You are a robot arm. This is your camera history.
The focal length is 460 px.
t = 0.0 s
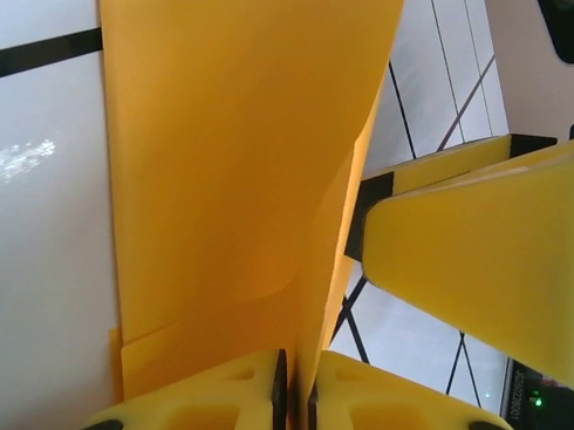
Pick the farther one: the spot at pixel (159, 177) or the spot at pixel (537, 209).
the spot at pixel (159, 177)
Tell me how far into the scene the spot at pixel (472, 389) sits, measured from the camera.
roughly 27.6 centimetres
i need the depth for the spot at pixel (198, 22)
roughly 10.5 centimetres
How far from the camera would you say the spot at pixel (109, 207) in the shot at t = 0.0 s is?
roughly 8.6 centimetres
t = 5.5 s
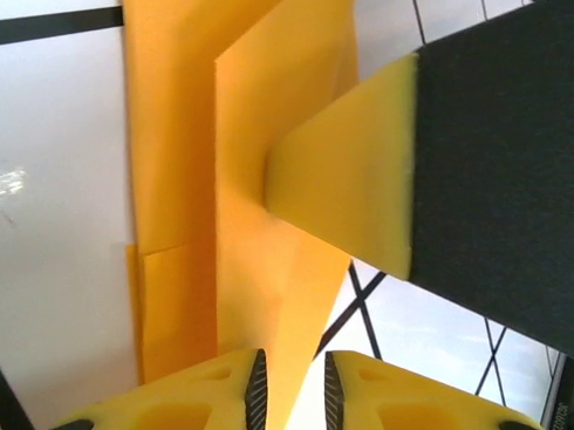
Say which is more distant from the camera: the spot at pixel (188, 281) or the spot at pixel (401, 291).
the spot at pixel (401, 291)
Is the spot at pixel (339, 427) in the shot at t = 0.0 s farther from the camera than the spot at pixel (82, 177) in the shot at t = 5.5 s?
no
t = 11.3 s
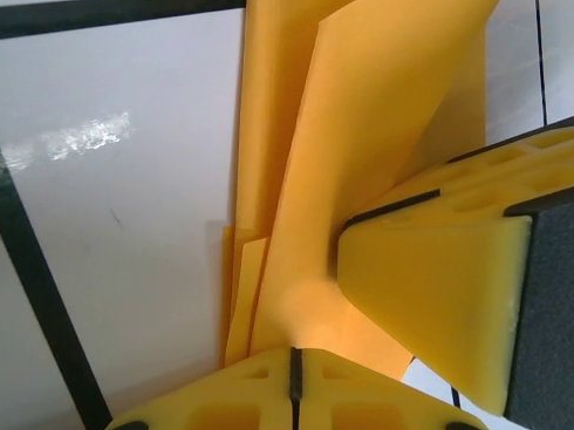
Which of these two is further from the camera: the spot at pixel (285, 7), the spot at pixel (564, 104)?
the spot at pixel (564, 104)
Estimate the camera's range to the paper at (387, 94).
roughly 9.9 centimetres
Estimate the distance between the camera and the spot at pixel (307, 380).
roughly 7.6 centimetres
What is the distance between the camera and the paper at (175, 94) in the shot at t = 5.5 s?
roughly 10.4 centimetres
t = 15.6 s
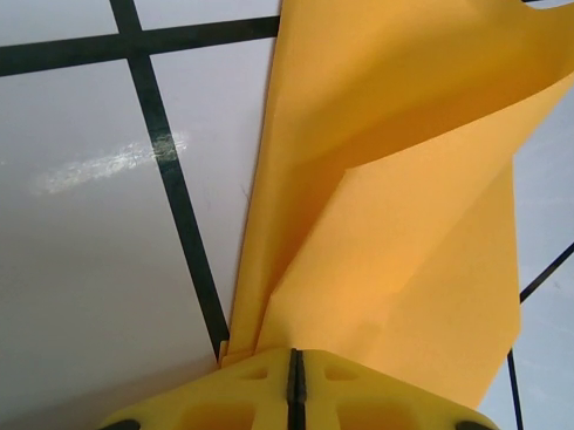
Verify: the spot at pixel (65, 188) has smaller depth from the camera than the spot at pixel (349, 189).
yes
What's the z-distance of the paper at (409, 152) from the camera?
roughly 9.8 centimetres
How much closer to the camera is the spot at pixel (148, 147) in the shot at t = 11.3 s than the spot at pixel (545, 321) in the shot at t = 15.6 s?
10.2 centimetres
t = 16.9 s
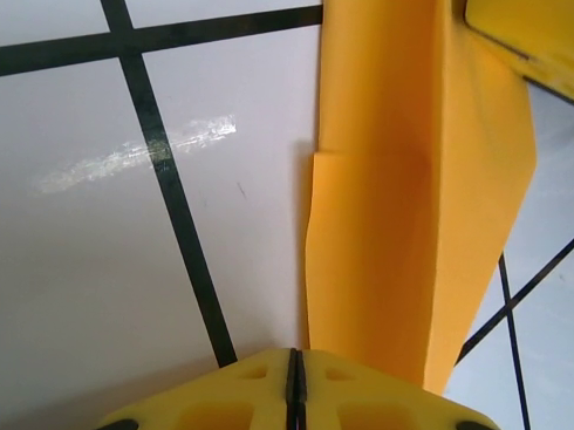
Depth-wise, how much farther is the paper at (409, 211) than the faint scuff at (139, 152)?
roughly 3.6 centimetres
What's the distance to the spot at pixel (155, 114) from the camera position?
roughly 7.8 centimetres
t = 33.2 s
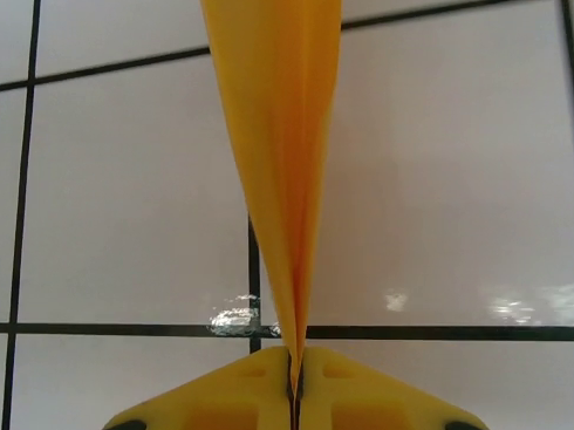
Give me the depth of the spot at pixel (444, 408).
roughly 6.7 centimetres
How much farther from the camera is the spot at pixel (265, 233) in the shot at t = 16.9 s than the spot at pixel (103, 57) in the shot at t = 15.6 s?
2.1 centimetres
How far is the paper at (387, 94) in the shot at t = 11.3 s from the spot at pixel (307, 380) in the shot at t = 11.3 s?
roughly 6.0 centimetres
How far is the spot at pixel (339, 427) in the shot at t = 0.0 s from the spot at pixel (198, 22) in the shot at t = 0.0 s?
roughly 8.8 centimetres
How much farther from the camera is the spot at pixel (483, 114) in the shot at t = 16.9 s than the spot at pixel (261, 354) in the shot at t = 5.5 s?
4.5 centimetres
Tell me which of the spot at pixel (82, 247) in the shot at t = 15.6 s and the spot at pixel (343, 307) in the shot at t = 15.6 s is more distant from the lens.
the spot at pixel (343, 307) in the shot at t = 15.6 s
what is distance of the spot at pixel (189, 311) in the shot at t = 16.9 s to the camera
roughly 8.4 centimetres
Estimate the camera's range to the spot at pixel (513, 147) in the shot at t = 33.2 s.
roughly 13.3 centimetres
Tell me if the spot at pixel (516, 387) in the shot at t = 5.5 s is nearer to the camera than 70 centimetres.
yes
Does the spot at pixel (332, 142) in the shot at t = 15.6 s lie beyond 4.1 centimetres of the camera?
yes
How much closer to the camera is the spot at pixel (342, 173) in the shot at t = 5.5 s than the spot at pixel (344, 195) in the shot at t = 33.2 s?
6.7 centimetres
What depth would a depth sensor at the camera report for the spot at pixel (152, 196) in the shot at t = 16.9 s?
roughly 7.9 centimetres
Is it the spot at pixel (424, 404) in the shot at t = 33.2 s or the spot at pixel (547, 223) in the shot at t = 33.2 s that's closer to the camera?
the spot at pixel (424, 404) in the shot at t = 33.2 s
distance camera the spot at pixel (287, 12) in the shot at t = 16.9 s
roughly 9.4 centimetres
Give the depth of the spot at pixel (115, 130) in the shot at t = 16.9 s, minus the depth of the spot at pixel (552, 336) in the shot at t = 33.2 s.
-5.0 centimetres
